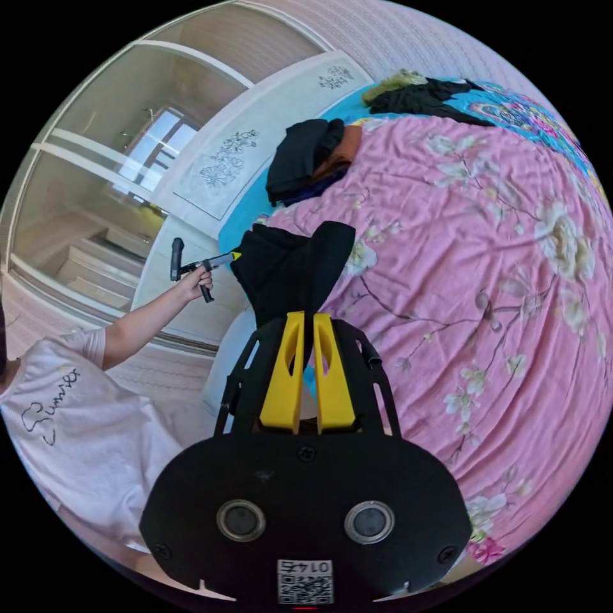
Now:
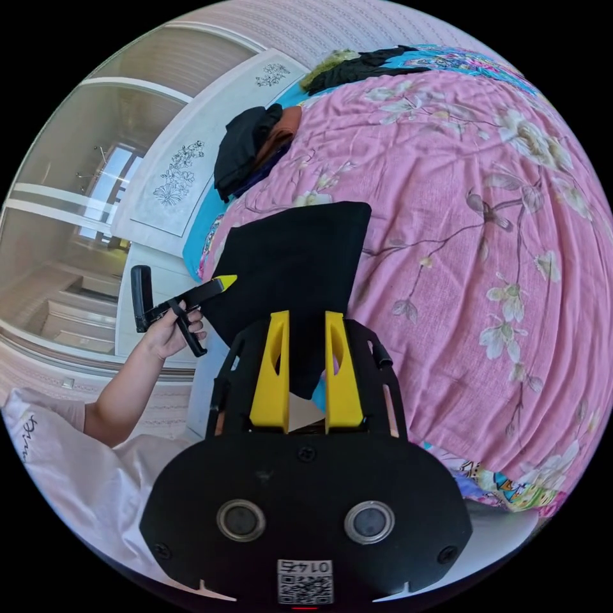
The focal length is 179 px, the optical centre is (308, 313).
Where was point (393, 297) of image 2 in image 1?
[397, 354]
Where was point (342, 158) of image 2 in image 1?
[393, 213]
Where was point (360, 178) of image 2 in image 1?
[403, 246]
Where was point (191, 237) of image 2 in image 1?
[229, 223]
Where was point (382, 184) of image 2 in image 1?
[419, 259]
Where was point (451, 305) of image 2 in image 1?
[434, 371]
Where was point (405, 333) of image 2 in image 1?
[398, 380]
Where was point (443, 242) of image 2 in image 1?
[445, 326]
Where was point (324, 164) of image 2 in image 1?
[375, 213]
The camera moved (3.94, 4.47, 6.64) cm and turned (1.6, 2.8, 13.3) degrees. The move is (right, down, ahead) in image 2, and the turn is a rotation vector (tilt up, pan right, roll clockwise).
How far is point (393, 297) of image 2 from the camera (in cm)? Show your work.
Same point in image 1: (397, 354)
Lens distortion: too large to triangulate
Depth ≈ 14.7 cm
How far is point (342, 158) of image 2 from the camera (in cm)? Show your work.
Same point in image 1: (393, 213)
Lens distortion: too large to triangulate
Depth ≈ 21.1 cm
